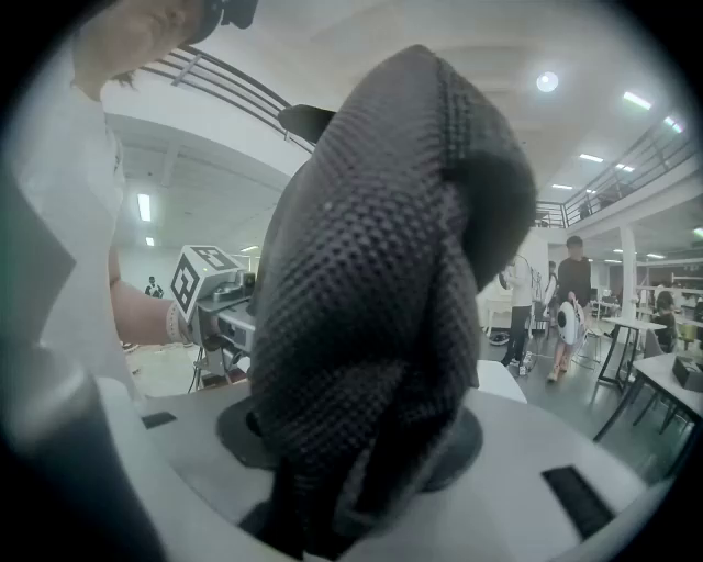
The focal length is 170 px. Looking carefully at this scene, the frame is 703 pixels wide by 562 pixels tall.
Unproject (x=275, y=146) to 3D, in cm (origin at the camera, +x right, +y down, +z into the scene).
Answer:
(-86.2, -149.9, 145.2)

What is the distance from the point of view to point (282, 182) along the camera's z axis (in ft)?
6.213

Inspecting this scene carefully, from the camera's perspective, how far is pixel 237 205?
92.11 inches

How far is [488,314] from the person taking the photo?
257.9cm

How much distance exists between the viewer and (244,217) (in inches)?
108.52

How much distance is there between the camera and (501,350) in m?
1.907

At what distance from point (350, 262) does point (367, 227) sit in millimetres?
14

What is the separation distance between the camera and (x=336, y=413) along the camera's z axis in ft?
0.204

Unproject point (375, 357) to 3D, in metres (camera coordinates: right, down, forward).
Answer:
(0.010, 0.034, 0.070)

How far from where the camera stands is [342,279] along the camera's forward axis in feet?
0.203

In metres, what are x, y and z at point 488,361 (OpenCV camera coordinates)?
(0.616, 0.368, 0.584)

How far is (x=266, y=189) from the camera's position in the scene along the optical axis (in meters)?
2.092

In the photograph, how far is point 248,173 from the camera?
5.420 ft
